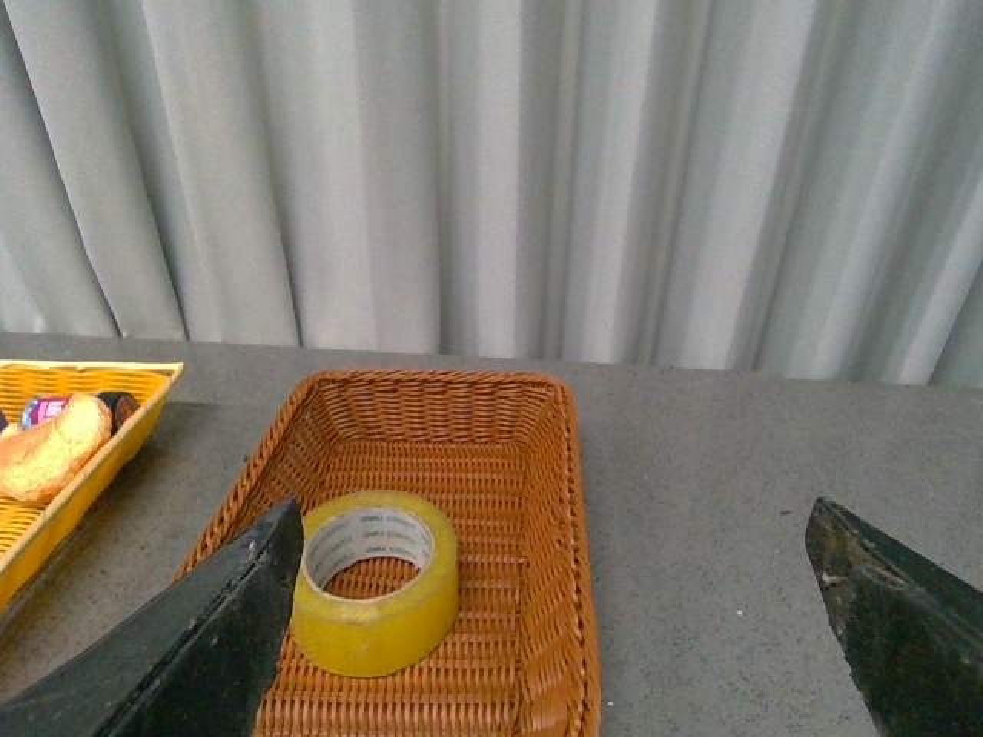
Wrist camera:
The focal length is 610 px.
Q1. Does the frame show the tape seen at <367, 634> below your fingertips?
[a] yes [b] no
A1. a

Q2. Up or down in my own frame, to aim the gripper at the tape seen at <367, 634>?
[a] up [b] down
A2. b

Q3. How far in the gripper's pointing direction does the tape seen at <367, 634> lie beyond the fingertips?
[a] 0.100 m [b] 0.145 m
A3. b

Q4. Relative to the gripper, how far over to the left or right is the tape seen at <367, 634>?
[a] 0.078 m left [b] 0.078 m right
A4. a

